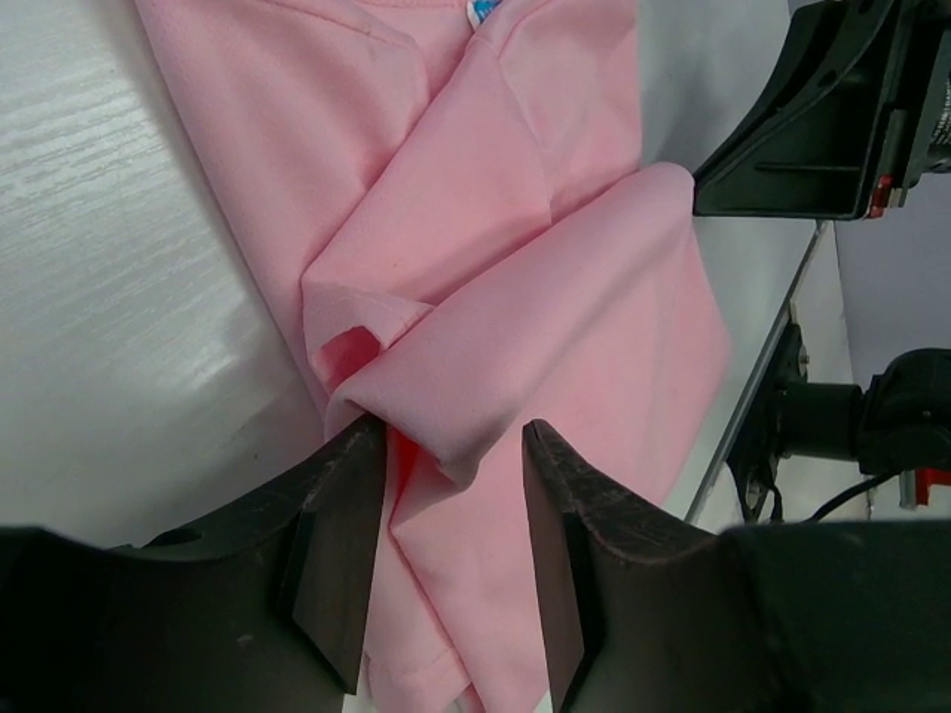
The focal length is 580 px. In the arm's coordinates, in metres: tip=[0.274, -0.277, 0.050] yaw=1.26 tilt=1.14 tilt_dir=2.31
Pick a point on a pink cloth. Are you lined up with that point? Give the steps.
Pink cloth: at (467, 260)
Where the gripper would land, going straight down: (456, 428)
Error right in the picture ≈ 0.036 m
Error up in the picture ≈ 0.051 m
Picture right, in the arm's axes = (cos(yaw), sin(yaw)) = (cos(1.26), sin(1.26)) = (0.306, 0.952)
Picture up, in the arm's axes = (-sin(yaw), cos(yaw)) = (-0.952, 0.306)
Move = error right × picture right + error up × picture up = 0.036 × (0.306, 0.952) + 0.051 × (-0.952, 0.306) = (-0.038, 0.050) m
Goal = tip + move = (0.274, -0.277) + (-0.038, 0.050) = (0.236, -0.227) m
Length of the move = √((-0.038)² + 0.050²) = 0.063 m
Lined up (within 0.02 m)? 0.063 ≥ 0.02, so no
